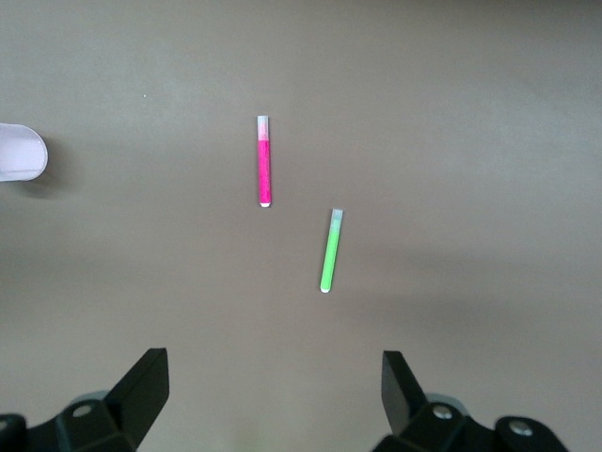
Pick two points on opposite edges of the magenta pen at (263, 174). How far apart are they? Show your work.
True size ≈ 13.3 cm
Edges: (262, 116), (265, 206)
Apparent size = √((265 − 262)² + (206 − 116)²) = 90 px
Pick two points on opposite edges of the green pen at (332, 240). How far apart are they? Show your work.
True size ≈ 13.4 cm
Edges: (324, 292), (337, 209)
Apparent size = √((337 − 324)² + (292 − 209)²) = 84 px
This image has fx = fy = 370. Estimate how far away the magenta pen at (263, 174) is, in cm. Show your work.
Distance = focal length × true size ÷ apparent size = 370 × 13.3 ÷ 90 = 54.7 cm
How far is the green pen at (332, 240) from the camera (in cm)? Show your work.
Distance = focal length × true size ÷ apparent size = 370 × 13.4 ÷ 84 = 59.0 cm
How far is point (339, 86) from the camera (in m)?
0.526
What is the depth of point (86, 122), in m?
0.536
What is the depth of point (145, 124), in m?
0.536
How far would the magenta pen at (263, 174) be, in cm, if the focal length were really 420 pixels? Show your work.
Distance = focal length × true size ÷ apparent size = 420 × 13.3 ÷ 90 = 62.1 cm
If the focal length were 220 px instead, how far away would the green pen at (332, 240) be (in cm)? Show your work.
Distance = focal length × true size ÷ apparent size = 220 × 13.4 ÷ 84 = 35.1 cm
